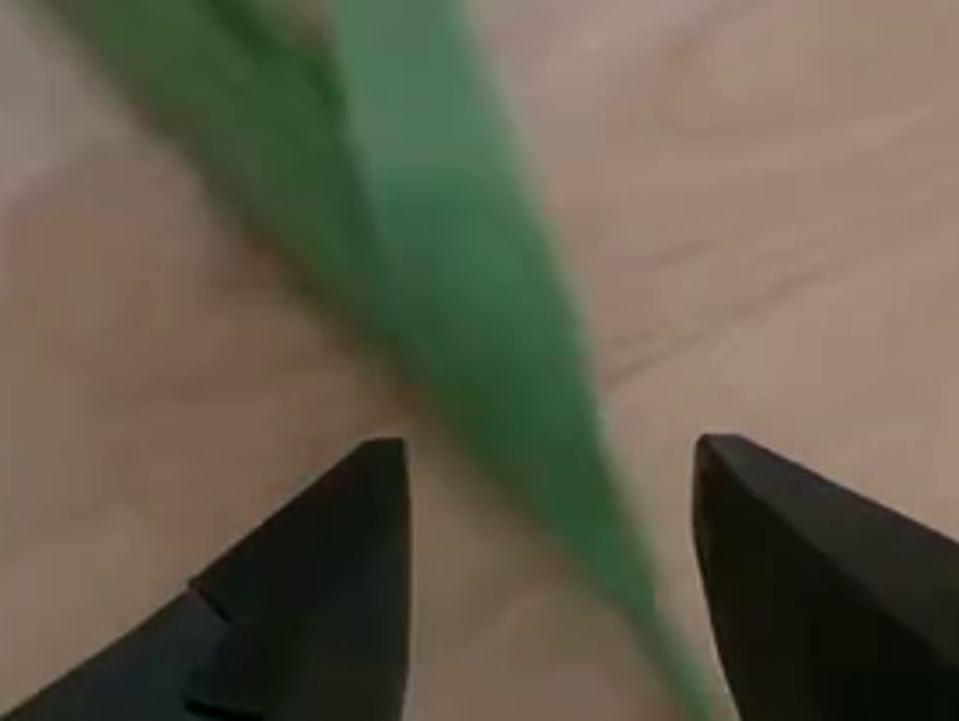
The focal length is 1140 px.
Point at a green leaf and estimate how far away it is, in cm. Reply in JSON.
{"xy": [495, 362], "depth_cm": 11.8}
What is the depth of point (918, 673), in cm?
6.3
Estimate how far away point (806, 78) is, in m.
0.13
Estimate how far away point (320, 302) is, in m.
0.12
